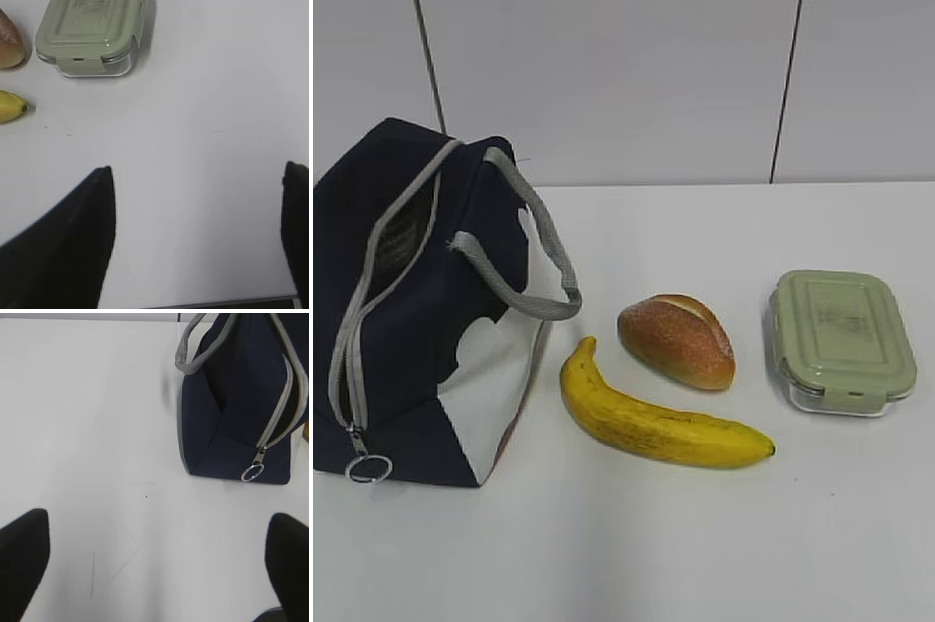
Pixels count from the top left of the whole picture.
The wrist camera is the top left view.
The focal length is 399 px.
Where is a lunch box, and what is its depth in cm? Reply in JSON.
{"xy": [90, 17], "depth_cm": 41.8}
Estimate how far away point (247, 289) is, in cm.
31.3
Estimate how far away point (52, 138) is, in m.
0.406
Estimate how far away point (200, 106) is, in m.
0.414
